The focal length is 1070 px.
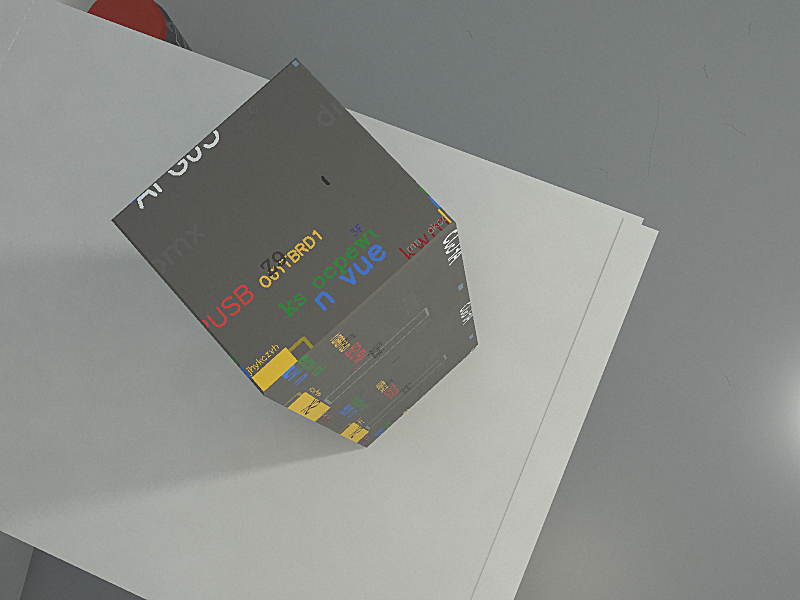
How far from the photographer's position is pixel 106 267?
1.747ft

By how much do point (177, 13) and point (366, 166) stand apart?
66.4 centimetres

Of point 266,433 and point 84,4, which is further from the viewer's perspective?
point 84,4

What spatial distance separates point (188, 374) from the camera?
51.7 centimetres

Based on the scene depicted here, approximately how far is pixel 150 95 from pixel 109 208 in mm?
62

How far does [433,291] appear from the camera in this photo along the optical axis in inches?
13.53

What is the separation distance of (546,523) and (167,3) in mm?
530

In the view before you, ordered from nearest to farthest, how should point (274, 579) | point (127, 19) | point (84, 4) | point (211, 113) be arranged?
point (274, 579)
point (211, 113)
point (127, 19)
point (84, 4)

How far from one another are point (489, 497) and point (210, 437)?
0.443ft

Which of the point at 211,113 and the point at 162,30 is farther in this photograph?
the point at 162,30

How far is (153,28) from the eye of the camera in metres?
0.752

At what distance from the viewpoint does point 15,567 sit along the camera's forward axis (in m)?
0.800

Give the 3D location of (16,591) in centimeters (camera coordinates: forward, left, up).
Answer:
(81.0, 29.0, -22.0)

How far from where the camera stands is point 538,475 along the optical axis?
1.610 ft

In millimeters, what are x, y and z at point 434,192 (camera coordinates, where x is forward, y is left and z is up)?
(523, -17, 52)

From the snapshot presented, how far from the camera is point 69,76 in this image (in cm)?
55.6

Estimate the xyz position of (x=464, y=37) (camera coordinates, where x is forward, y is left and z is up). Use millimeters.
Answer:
(877, -53, 215)

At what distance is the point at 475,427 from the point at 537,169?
393mm

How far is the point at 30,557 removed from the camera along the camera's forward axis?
0.822m

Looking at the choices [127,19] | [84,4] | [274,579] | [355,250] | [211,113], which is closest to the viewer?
[355,250]

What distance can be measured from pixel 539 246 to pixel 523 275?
1.6 centimetres

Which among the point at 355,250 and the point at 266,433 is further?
the point at 266,433

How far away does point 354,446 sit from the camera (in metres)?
0.502
